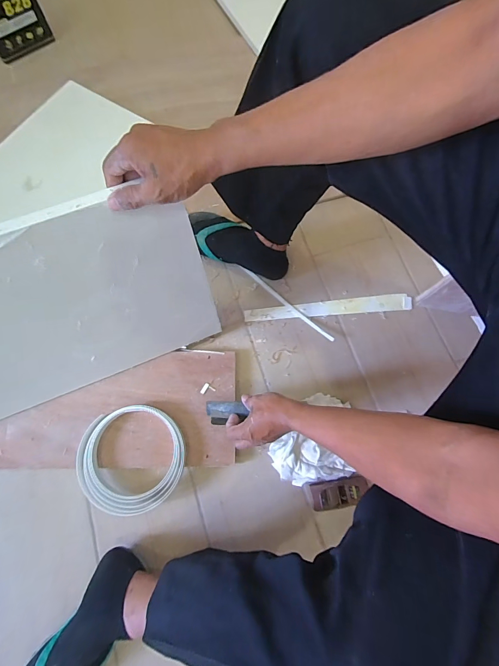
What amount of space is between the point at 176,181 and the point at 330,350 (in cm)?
48.9

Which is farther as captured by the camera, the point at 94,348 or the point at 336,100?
the point at 94,348

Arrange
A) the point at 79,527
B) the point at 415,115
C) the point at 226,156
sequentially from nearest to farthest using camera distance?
1. the point at 415,115
2. the point at 226,156
3. the point at 79,527

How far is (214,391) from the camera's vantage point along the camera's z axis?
66.4 centimetres

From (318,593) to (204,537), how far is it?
339 mm

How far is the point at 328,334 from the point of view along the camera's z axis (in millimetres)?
703

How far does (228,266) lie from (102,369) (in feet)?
1.166

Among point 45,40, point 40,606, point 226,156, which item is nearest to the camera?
point 226,156

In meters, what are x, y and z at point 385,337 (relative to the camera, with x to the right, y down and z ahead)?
(0.302, 0.009, 0.721)

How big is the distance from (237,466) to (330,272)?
47.5 centimetres

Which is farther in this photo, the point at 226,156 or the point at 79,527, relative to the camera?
the point at 79,527

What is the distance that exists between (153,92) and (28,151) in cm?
37.1

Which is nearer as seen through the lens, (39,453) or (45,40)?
(39,453)

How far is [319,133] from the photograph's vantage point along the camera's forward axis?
0.291m

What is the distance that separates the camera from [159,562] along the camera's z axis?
596 mm

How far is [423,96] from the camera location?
0.818ft

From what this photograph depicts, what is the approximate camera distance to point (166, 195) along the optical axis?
0.342 metres

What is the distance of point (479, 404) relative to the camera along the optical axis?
1.077 feet

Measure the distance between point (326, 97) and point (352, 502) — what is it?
623 millimetres

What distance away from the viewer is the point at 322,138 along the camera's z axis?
29.3 cm

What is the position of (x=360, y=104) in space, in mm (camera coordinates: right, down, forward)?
(91, -187, 267)

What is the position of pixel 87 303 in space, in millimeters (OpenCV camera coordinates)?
(-358, -66, 717)

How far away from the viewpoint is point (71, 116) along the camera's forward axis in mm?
850
